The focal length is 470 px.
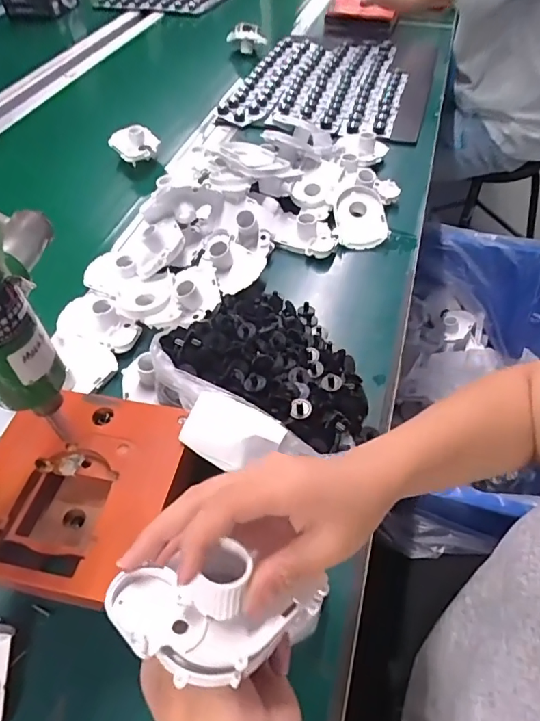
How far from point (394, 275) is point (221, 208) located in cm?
23.9

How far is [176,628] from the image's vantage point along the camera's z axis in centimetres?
21.9

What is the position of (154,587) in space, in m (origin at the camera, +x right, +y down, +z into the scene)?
(-0.057, 0.112, 0.235)

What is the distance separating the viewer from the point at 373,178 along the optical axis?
660 mm

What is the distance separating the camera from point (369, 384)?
1.626ft

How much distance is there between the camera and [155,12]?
1232mm

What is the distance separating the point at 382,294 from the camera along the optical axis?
1.883 feet

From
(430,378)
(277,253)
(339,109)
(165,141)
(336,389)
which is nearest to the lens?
(336,389)

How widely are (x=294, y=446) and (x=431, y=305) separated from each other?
0.664 metres

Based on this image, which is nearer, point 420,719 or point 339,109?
point 420,719

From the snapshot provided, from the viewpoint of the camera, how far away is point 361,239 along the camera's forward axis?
623 mm

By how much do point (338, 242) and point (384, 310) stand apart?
4.97 inches

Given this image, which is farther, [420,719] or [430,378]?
[430,378]

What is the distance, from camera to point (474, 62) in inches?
38.75

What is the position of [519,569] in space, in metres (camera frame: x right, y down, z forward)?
(0.146, 0.122, 0.278)

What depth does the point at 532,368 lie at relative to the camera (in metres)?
0.386

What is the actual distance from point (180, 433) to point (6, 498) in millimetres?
136

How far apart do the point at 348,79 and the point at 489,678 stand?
3.192 feet

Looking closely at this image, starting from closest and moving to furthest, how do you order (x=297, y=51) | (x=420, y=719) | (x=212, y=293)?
(x=420, y=719) → (x=212, y=293) → (x=297, y=51)

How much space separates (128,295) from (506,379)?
0.405m

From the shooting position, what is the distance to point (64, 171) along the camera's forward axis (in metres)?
1.492

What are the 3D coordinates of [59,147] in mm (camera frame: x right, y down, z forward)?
(-634, -642, 1432)

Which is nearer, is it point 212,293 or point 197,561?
point 197,561
